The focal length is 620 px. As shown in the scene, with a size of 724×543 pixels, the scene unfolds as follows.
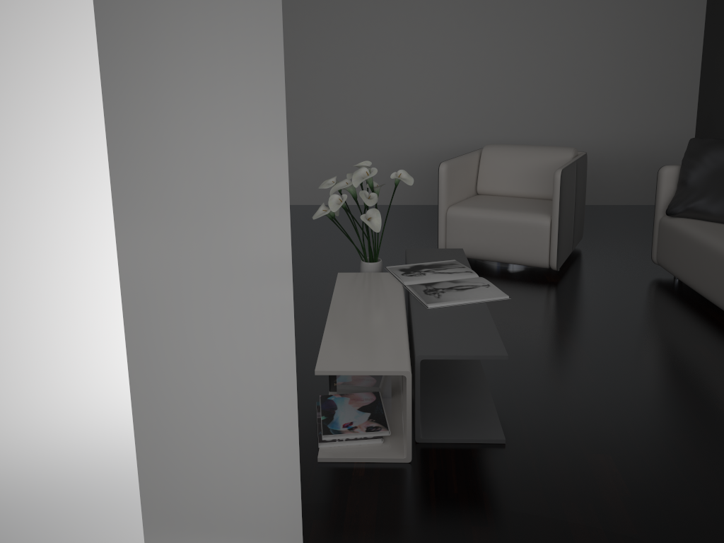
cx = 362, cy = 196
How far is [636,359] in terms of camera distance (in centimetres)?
265

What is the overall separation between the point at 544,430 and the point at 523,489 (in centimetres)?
34

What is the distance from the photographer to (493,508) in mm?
1761

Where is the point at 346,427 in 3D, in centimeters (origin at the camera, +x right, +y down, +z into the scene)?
(-5, 77, 209)

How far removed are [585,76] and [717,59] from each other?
3.63 metres

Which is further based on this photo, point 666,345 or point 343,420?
point 666,345

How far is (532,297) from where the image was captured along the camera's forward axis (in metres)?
3.40

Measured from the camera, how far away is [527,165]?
13.9 feet

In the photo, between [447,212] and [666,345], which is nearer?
[666,345]

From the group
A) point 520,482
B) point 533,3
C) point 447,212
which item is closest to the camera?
point 520,482

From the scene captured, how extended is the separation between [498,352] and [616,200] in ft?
13.7

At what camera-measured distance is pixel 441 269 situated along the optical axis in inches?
112

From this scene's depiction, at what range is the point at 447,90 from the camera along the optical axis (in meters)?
5.64

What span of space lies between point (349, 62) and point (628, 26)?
2.45 m

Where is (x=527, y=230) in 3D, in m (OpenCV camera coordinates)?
(0.98, 0.20, 3.70)

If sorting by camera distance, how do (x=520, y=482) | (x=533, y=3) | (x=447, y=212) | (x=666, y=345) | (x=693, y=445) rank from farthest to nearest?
(x=533, y=3) > (x=447, y=212) > (x=666, y=345) > (x=693, y=445) > (x=520, y=482)

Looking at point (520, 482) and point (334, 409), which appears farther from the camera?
point (334, 409)

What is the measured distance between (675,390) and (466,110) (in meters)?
3.62

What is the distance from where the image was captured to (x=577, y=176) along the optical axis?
157 inches

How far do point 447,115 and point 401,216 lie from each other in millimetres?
1051

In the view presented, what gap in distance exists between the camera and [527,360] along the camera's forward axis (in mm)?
2661

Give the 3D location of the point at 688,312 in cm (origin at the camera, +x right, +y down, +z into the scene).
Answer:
(166, 59, 316)

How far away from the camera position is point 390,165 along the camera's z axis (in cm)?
581
